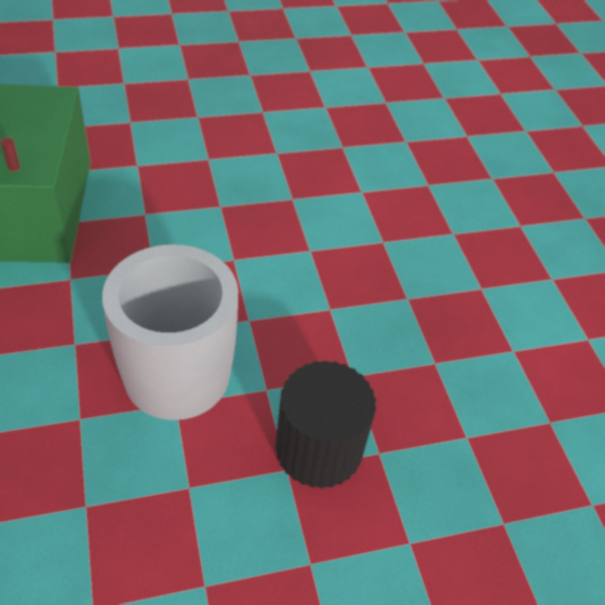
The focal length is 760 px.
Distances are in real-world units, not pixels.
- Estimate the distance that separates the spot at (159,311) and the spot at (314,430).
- 0.075 m
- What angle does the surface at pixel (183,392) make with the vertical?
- 4 degrees
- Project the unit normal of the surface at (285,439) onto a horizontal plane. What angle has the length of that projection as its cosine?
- 1 degree
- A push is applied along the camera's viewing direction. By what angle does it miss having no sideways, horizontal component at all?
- 41 degrees
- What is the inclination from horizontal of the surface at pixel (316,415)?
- 0 degrees
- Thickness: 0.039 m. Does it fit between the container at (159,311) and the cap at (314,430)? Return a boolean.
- False
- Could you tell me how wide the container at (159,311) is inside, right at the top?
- 0.032 m
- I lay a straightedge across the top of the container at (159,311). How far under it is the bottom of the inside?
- 0.043 m
